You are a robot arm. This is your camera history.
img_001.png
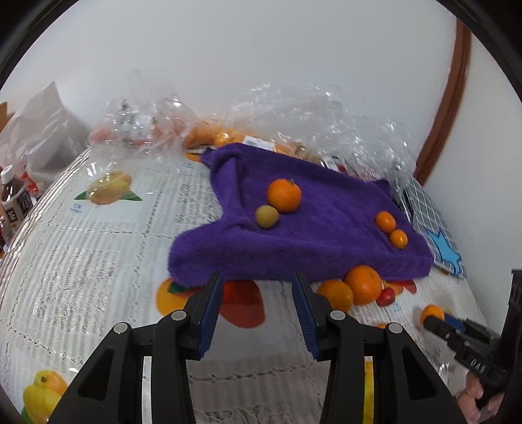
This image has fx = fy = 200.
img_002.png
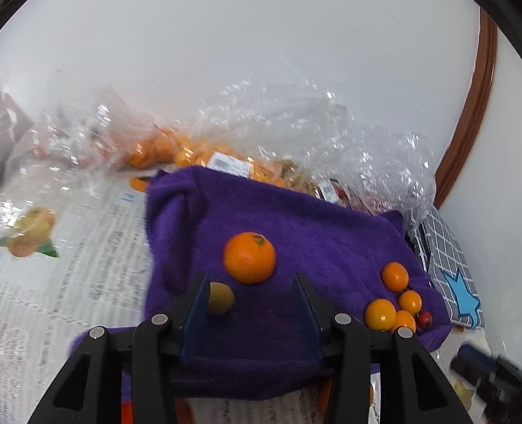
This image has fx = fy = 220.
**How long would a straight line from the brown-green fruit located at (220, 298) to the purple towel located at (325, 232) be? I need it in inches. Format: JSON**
{"estimate_in": 7.6}

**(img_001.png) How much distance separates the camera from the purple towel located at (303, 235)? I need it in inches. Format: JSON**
{"estimate_in": 9.0}

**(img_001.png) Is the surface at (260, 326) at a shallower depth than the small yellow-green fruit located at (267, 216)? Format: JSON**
{"estimate": true}

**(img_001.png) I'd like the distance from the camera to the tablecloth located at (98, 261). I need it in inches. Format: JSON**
{"estimate_in": 5.0}

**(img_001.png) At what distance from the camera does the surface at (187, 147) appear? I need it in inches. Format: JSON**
{"estimate_in": 12.6}

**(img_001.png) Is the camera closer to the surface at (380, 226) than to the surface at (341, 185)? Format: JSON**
{"estimate": true}

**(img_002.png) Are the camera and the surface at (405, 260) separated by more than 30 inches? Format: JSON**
{"estimate": false}

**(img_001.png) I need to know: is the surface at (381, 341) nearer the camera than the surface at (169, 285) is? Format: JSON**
{"estimate": true}

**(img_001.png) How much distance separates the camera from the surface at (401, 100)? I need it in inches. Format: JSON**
{"estimate_in": 16.1}

